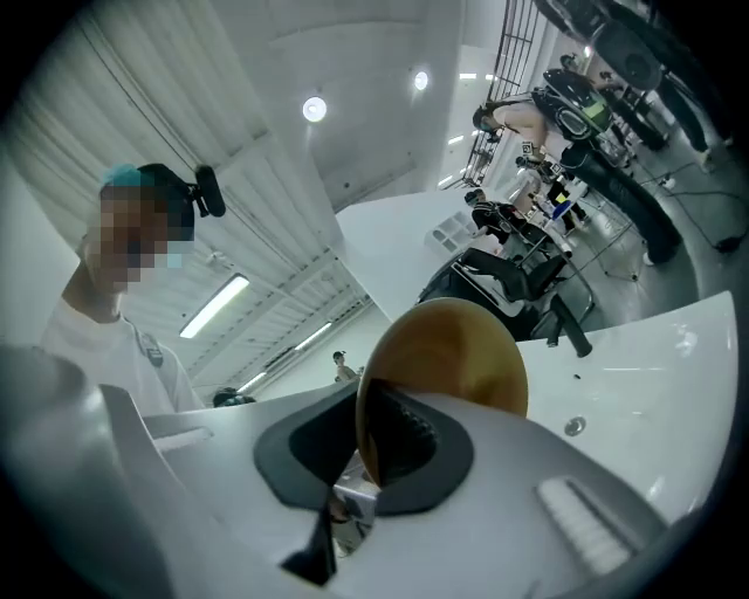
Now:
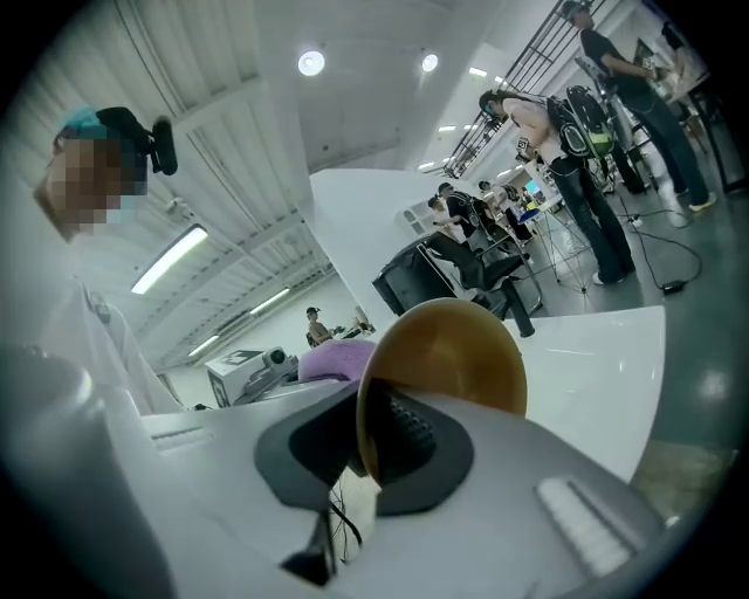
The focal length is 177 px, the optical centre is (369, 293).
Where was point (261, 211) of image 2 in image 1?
[296, 254]
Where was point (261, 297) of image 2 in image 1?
[305, 333]
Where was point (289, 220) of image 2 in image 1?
[323, 259]
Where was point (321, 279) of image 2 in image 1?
[360, 309]
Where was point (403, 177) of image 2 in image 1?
[424, 198]
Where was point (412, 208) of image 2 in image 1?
[440, 227]
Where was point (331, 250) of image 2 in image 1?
[366, 282]
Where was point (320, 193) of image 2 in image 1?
[347, 229]
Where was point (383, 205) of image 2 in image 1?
[410, 229]
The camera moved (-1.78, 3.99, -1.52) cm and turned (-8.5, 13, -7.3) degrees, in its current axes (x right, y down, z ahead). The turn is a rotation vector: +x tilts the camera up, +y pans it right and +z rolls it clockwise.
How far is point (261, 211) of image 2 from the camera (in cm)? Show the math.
Match in image 1: (296, 254)
Lens distortion: too large to triangulate
Depth by eye ~ 202.6 cm
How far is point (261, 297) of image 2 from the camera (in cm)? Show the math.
Match in image 1: (305, 333)
Lens distortion: too large to triangulate
Depth by eye ~ 392.6 cm
